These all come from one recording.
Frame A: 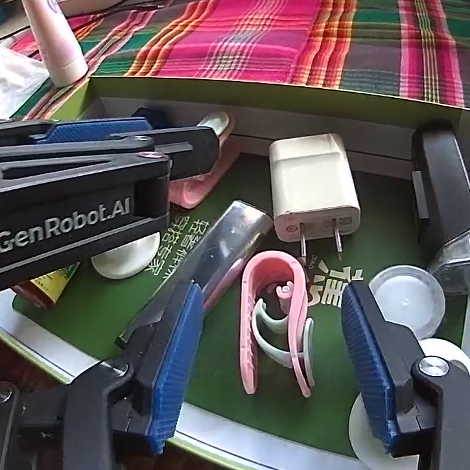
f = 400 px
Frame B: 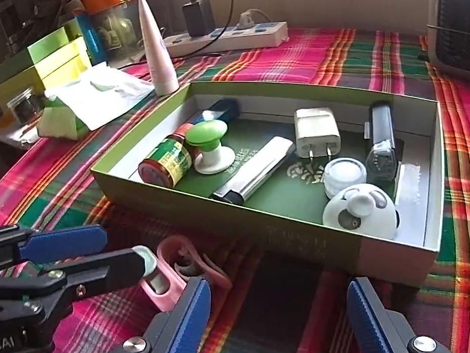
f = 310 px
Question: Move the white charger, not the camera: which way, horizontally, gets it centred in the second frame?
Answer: left

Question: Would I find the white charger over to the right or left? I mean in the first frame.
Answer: right

